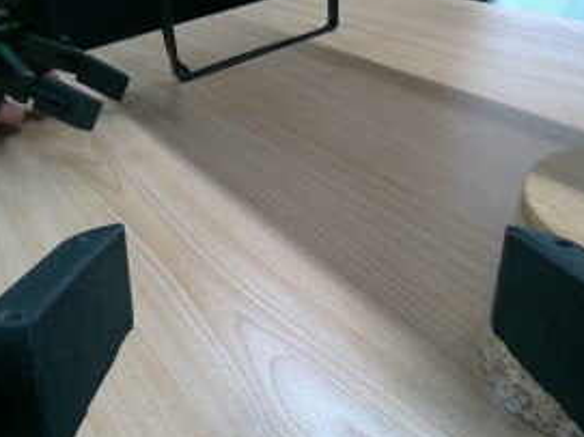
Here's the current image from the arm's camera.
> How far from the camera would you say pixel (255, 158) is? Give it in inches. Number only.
12.9
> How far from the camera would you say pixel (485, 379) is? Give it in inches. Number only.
7.4
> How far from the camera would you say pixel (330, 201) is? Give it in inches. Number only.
11.2
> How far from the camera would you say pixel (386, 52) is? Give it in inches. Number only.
18.3
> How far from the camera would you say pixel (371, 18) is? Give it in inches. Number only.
21.5
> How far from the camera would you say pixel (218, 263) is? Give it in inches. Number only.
9.7
